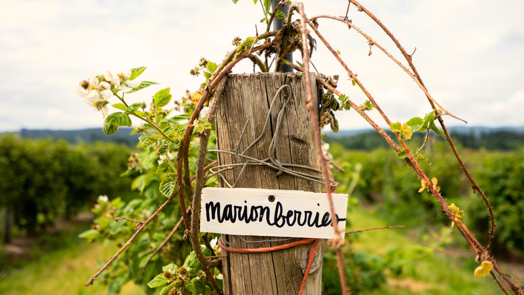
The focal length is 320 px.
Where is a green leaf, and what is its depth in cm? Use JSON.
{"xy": [142, 86], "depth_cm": 40.9}
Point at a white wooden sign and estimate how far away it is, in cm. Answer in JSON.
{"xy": [270, 212], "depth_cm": 44.1}
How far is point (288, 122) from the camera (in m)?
0.45
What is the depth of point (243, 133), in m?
0.44
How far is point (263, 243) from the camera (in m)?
0.46
